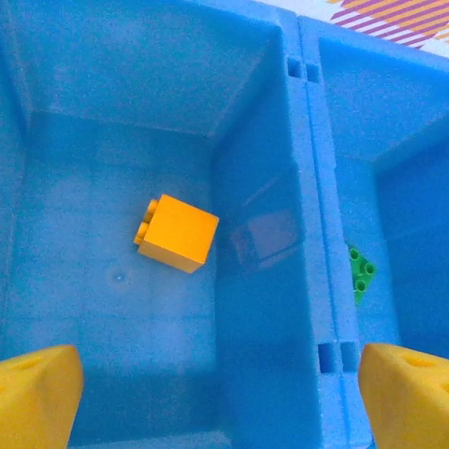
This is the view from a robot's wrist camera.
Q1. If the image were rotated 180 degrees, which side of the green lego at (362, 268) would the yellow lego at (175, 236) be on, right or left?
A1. Right

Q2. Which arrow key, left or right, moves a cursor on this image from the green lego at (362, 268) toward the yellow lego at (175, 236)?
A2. Left

